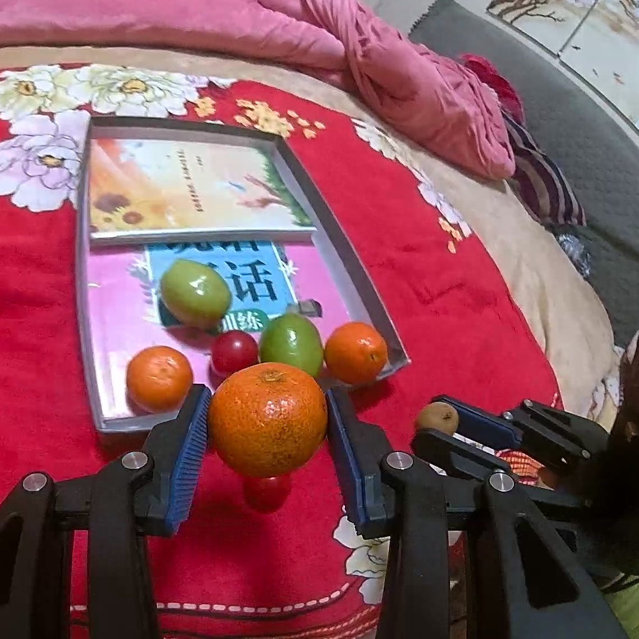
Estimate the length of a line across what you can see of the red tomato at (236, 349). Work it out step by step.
Physical size ≈ 3.1 cm
Opposite edges: (210, 361), (256, 341)
Apparent size = √((256 − 210)² + (361 − 341)²) = 50 px
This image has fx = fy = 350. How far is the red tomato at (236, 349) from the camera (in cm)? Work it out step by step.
Distance = focal length × physical size ÷ apparent size = 350 × 3.1 ÷ 50 = 21.7 cm
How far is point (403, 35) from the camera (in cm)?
74.4
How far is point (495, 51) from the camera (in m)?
1.154
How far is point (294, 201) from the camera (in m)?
0.346
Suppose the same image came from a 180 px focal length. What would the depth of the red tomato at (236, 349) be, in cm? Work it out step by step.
Distance = focal length × physical size ÷ apparent size = 180 × 3.1 ÷ 50 = 11.2 cm
